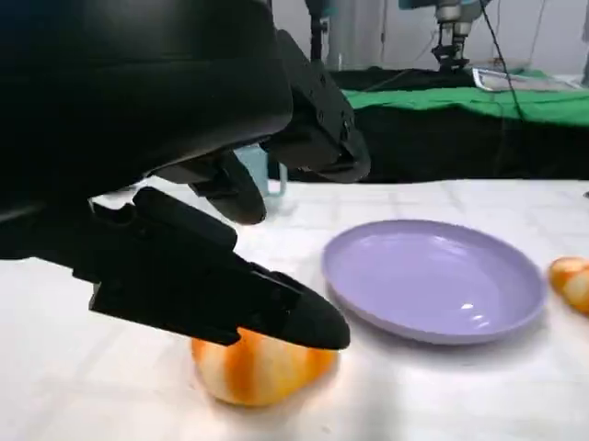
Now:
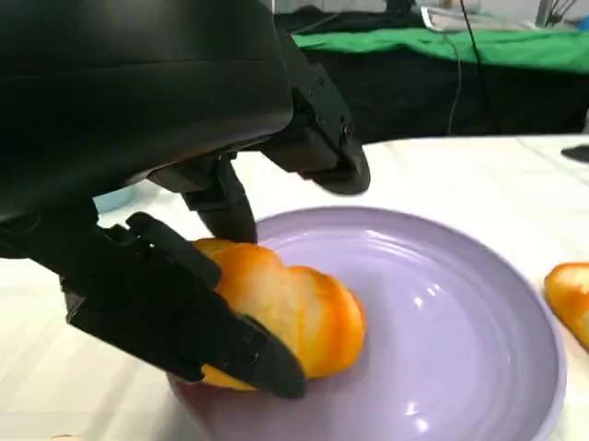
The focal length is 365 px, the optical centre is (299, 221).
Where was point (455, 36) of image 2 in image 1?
[500, 96]
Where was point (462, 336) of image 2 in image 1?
[490, 294]
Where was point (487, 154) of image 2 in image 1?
[521, 193]
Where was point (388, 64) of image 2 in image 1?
[443, 119]
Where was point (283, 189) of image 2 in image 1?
[365, 210]
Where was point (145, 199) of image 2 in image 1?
[269, 212]
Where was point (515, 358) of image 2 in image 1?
[520, 301]
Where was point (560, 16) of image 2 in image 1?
out of view
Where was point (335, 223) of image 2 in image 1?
[407, 231]
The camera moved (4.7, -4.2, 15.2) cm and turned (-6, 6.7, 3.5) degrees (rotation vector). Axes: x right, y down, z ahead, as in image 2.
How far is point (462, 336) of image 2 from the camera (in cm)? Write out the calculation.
In image 1: (490, 294)
Lens distortion: small
With the camera's turn undone = (490, 294) rotated by (6, -6.7, -3.5) degrees = (439, 242)
Disparity in y = 242 - 336 = -94 px
Pixels from centre = 242 - 221 = 21 px
Depth = (focal length × move down - pixels from centre × move ahead) / disparity = (365 × (-4.2) - 21 × 15.2) / (-94) = (-1533 - 319.2) / (-94) = -1852.2 / (-94) = 19.7 cm
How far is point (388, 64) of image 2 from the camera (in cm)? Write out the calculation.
In image 1: (443, 119)
Lens distortion: small
With the camera's turn undone = (443, 119) rotated by (6, -6.7, -3.5) degrees = (392, 74)
Disparity in y = 74 - 64 = 10 px
Pixels from centre = 74 - 221 = -147 px
Depth = (focal length × move down - pixels from centre × move ahead) / disparity = (365 × (-4.2) - (-147) × 15.2) / 10 = (-1533 - (-2234.4)) / 10 = 701.4 / 10 = 70.1 cm
